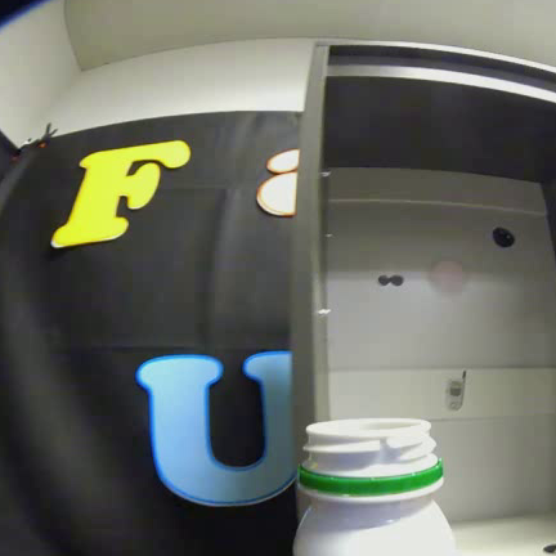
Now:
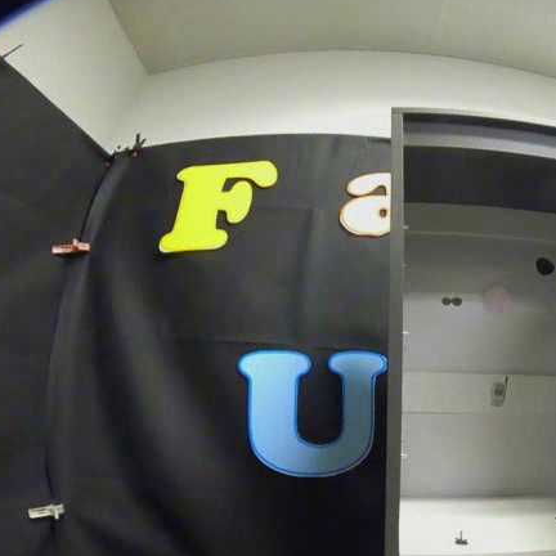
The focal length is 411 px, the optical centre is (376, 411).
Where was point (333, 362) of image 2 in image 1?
[249, 366]
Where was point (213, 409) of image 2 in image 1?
[109, 429]
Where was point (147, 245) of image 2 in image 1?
[40, 240]
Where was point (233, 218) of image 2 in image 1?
[135, 203]
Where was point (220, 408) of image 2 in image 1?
[118, 427]
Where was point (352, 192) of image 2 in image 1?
[272, 169]
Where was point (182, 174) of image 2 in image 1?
[85, 160]
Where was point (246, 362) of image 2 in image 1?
[146, 370]
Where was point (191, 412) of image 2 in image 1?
[87, 433]
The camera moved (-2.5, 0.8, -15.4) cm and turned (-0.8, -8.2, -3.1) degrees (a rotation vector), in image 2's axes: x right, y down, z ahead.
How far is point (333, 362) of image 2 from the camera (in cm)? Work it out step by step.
Same point in image 1: (249, 366)
Lens distortion: too large to triangulate
Estimated depth ≈ 83.0 cm
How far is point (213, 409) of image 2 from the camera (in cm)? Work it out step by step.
Same point in image 1: (109, 429)
Lens distortion: too large to triangulate
Estimated depth ≈ 81.9 cm
